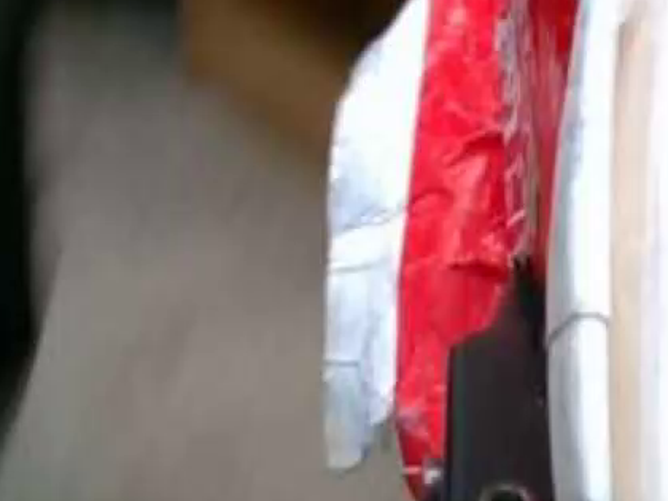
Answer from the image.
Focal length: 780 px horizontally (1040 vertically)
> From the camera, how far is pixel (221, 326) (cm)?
66.8 centimetres
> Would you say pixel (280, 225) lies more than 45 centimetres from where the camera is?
yep
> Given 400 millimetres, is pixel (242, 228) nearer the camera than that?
nope
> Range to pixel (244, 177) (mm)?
882 millimetres
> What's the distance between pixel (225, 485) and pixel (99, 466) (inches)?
3.1 inches
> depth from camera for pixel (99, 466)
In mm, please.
532 millimetres
